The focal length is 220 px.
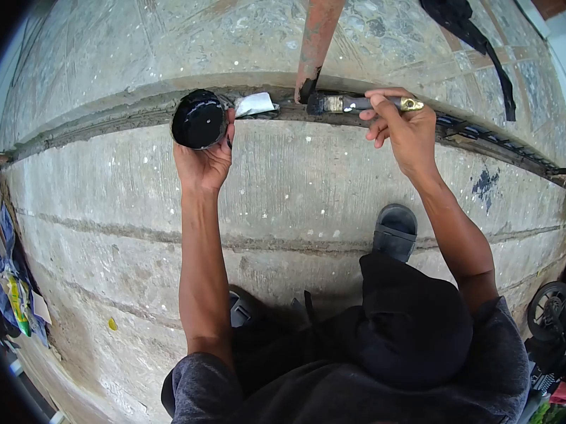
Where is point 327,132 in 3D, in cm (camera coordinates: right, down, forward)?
(10.1, -18.5, 47.7)

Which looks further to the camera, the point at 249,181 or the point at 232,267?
the point at 232,267

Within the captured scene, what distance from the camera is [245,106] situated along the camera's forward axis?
0.510 metres

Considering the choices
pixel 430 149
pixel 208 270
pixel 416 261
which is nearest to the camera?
pixel 430 149

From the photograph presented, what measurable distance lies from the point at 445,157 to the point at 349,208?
335 mm

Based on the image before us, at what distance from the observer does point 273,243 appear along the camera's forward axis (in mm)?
547

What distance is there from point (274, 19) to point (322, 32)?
316mm

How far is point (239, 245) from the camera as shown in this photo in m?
0.551

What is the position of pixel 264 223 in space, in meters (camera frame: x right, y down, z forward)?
(-0.046, 0.029, 0.532)

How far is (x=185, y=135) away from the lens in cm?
31.2

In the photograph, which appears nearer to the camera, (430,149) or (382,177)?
(430,149)

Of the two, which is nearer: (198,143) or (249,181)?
(198,143)

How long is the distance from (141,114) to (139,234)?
373 millimetres

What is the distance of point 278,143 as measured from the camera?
1.583ft

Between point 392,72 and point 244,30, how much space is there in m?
0.389

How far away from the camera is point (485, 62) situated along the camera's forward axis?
344 millimetres

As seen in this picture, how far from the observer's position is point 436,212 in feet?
0.812

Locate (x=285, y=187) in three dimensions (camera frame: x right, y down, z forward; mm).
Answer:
(6, -57, 508)

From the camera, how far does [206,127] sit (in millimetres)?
301

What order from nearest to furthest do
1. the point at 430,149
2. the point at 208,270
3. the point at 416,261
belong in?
1. the point at 430,149
2. the point at 208,270
3. the point at 416,261

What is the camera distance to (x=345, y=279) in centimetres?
56.7

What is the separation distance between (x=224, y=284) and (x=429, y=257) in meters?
0.587

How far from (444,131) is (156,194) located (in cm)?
90.7
